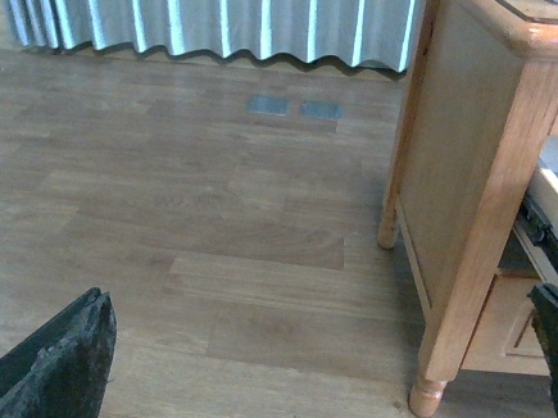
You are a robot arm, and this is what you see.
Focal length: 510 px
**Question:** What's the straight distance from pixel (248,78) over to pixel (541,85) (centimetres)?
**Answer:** 145.3

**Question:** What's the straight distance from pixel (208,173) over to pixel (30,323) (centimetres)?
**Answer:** 55.1

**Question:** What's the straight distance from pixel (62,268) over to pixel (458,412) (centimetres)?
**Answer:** 69.1

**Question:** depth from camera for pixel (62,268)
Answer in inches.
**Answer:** 36.0

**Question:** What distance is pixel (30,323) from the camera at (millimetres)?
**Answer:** 800

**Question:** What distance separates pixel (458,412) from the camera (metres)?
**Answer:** 0.695

